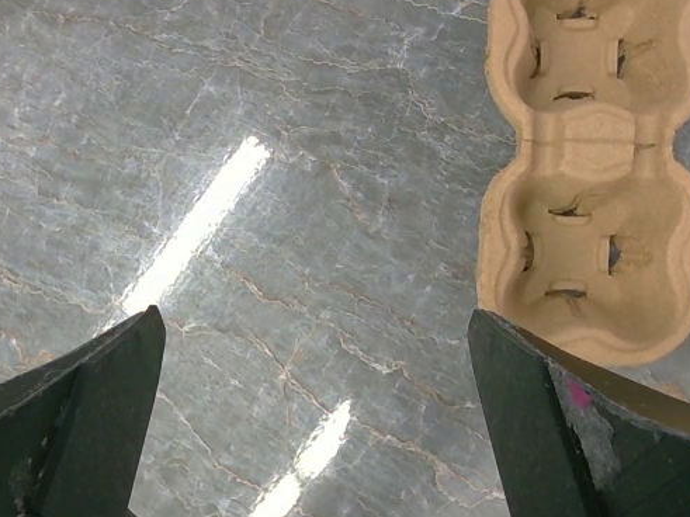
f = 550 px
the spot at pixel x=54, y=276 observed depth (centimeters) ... 35.4
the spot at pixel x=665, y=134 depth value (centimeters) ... 26.5
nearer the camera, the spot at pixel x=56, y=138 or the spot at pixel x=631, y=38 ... spot at pixel x=631, y=38
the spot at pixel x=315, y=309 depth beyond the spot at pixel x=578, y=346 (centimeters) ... 6.4
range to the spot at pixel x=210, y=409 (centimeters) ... 34.5
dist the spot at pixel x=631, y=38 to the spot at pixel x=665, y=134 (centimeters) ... 6.7
